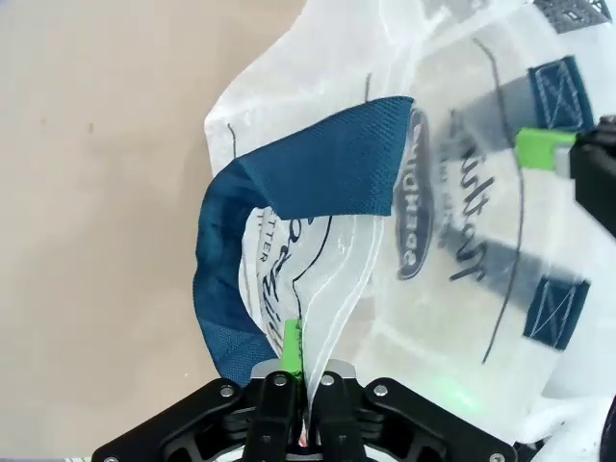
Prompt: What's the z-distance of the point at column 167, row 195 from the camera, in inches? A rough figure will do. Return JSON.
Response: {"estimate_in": 13}

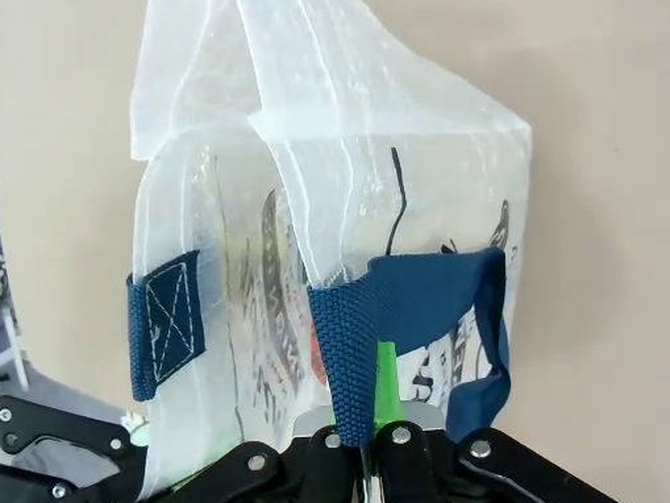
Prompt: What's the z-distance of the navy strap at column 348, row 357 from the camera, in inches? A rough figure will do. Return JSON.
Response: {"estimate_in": 5}

